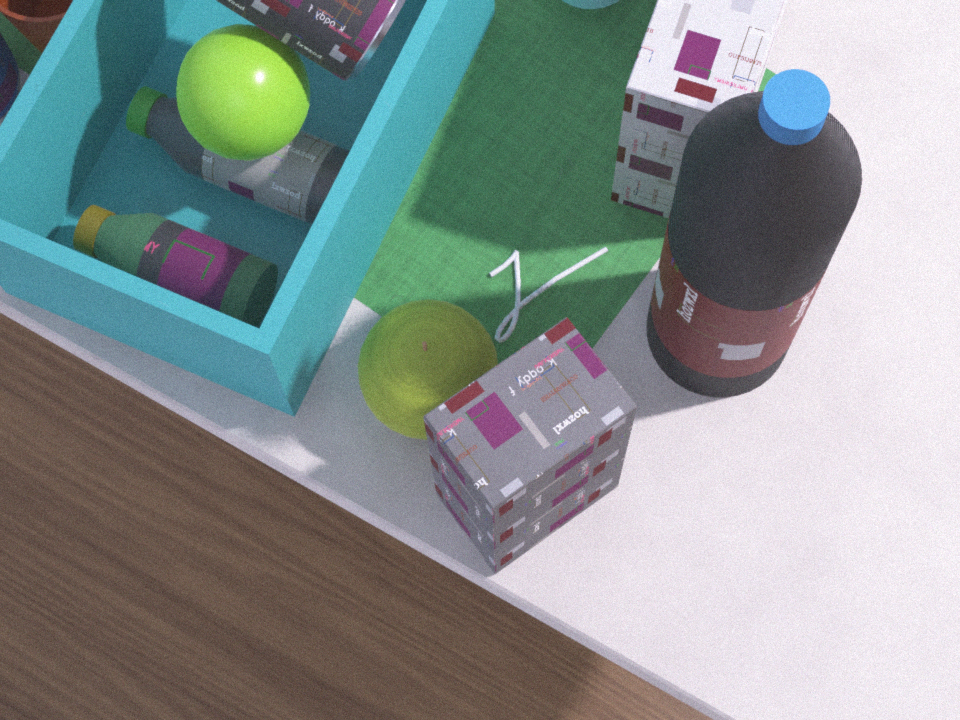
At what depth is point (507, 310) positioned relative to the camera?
42.48 inches

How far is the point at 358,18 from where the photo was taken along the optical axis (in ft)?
3.188

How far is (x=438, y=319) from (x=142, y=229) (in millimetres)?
191

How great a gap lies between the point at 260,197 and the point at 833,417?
37.3cm

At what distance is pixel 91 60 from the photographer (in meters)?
1.044

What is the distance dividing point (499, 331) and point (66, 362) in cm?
101.6

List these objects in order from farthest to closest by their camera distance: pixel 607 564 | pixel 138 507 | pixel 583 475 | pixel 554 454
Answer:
pixel 138 507 > pixel 607 564 > pixel 583 475 > pixel 554 454

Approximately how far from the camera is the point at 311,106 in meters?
1.121

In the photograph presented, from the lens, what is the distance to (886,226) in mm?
1093

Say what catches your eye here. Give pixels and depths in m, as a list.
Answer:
- bottle [180, 261]: 1.038 m

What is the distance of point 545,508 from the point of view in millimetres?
956

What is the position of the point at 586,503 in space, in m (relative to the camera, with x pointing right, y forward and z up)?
(0.062, 1.023, -0.084)

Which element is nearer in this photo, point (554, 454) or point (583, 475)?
point (554, 454)

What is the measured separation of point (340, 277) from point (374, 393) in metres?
0.076

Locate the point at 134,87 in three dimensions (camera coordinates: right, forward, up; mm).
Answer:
(-222, 1122, 175)

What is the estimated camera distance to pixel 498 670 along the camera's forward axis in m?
1.852

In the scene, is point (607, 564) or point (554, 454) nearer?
point (554, 454)

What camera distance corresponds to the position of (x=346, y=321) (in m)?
1.079
